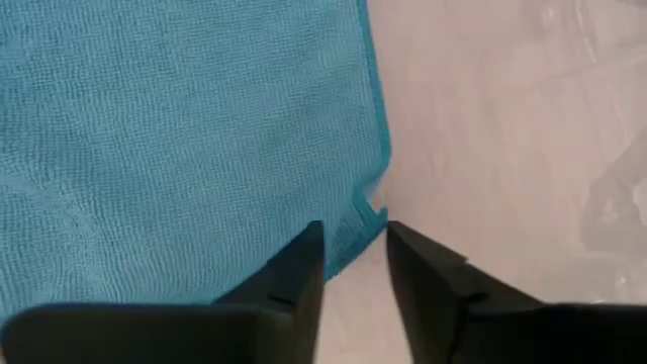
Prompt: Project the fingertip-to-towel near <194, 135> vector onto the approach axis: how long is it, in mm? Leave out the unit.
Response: 32

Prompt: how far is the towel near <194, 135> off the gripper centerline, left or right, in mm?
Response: 62 left

